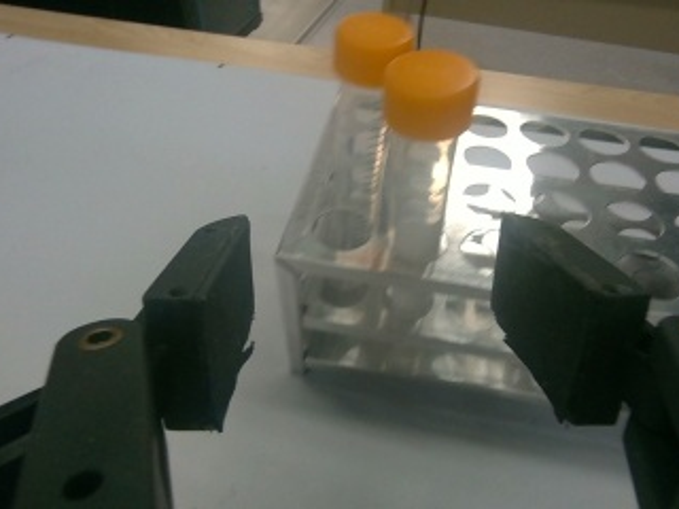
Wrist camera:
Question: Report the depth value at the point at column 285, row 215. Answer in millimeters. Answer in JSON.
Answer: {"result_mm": 257}

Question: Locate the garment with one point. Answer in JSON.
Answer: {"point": null}

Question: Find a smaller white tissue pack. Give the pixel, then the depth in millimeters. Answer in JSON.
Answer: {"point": null, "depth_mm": null}

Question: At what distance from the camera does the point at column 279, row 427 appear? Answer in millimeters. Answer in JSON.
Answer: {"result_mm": 177}

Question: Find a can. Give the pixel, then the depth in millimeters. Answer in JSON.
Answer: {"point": null, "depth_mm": null}

